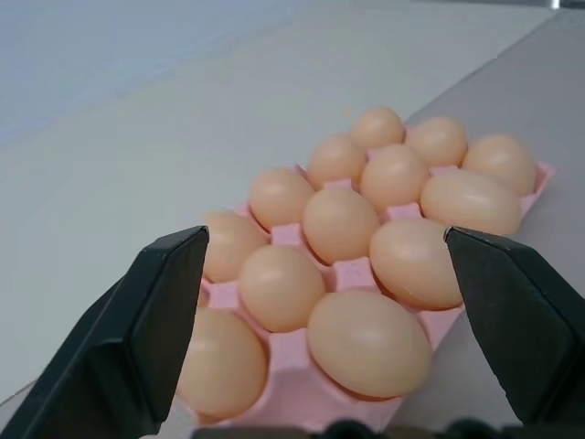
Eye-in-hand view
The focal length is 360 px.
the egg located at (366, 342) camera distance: 13.4 cm
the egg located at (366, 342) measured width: 4.9 cm
